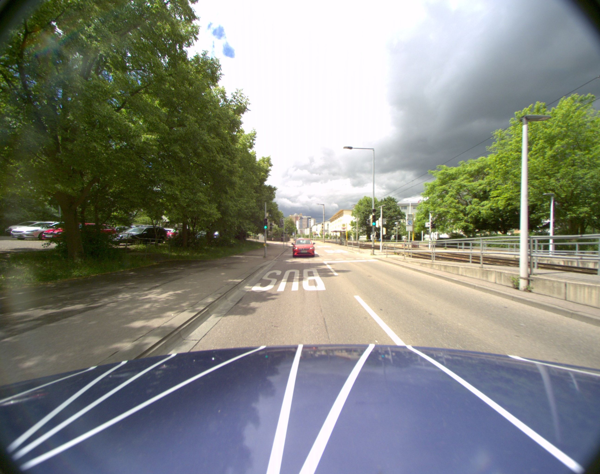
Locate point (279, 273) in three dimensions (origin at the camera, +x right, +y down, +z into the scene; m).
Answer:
(-1.00, 1.59, 9.82)

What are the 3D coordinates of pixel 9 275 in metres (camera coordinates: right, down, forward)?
(-9.22, 1.16, 6.66)

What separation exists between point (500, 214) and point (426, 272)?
21122 millimetres

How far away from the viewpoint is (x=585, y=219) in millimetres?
14352

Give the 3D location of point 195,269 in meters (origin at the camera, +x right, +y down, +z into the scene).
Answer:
(-5.07, 1.43, 10.06)

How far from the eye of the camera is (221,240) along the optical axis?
22755 mm

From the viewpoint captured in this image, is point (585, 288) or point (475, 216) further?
point (475, 216)

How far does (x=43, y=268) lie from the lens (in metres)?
7.81

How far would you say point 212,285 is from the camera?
6.81 m

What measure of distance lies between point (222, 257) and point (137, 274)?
7004mm

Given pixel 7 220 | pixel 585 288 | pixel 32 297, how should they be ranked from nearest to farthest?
pixel 585 288, pixel 32 297, pixel 7 220

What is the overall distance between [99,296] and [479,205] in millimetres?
29635

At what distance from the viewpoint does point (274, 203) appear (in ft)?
101

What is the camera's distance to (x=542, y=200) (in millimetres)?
14704

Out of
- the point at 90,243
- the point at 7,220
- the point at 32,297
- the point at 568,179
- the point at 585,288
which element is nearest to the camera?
the point at 585,288

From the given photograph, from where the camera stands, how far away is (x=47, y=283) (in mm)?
6619

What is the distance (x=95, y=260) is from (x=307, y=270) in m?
9.90

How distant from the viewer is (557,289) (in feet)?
14.9

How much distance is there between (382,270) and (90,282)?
11.7m

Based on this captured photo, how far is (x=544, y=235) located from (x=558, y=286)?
20343 millimetres

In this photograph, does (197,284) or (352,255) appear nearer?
(197,284)

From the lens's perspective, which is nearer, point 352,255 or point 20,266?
point 20,266

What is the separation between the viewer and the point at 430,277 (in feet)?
26.3
